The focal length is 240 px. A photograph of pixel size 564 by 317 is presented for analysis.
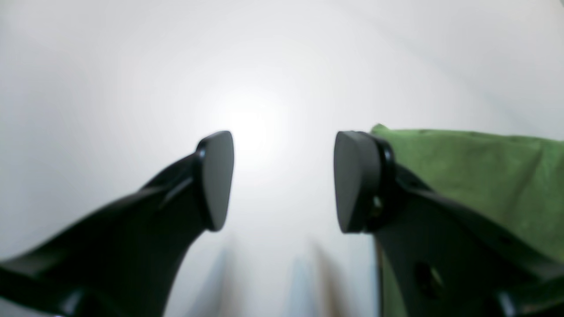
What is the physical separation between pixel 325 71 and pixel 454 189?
0.154 m

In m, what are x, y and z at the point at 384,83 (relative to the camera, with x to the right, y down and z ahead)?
(0.096, -0.077, 0.236)

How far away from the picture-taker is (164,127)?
20.2cm

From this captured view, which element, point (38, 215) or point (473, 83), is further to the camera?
point (473, 83)

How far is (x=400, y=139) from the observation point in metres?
0.205

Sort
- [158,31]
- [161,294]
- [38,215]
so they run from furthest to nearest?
[158,31] → [38,215] → [161,294]

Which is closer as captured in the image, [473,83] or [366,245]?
[366,245]

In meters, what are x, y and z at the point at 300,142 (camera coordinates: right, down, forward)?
(0.011, -0.016, 0.204)

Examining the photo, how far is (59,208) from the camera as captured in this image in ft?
0.562

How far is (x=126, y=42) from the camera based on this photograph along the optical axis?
0.236 metres

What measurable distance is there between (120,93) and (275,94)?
0.138 m

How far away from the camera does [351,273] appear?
6.55 inches

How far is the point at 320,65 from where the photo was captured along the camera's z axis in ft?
0.785

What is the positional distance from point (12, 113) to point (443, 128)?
37.7cm

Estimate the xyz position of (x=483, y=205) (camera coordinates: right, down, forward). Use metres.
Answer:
(0.152, 0.035, 0.184)

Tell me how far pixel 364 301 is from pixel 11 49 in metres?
0.380

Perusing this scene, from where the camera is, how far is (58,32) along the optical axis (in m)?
0.235

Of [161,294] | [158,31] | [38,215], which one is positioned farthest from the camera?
[158,31]

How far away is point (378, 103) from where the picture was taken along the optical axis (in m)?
0.226

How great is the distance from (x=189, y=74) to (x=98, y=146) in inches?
3.87

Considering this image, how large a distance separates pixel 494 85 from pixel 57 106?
0.418 metres

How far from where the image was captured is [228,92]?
22.0 cm
